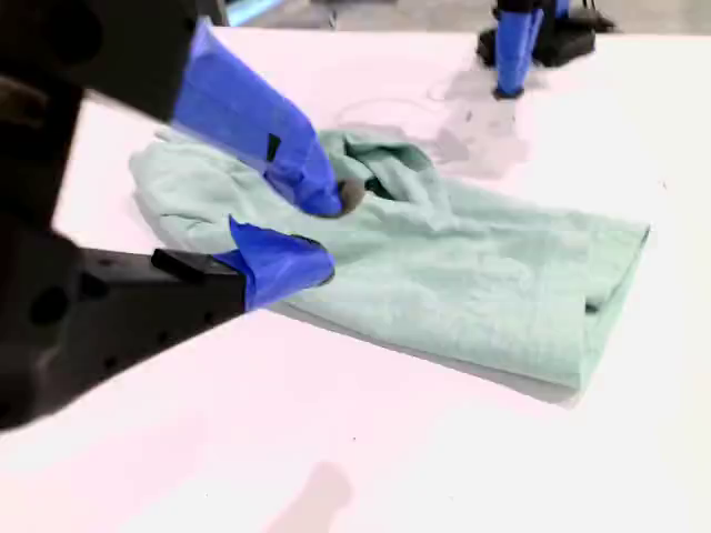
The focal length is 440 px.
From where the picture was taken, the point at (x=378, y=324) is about 20.9 cm away.
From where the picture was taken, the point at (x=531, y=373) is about 18.6 cm away.
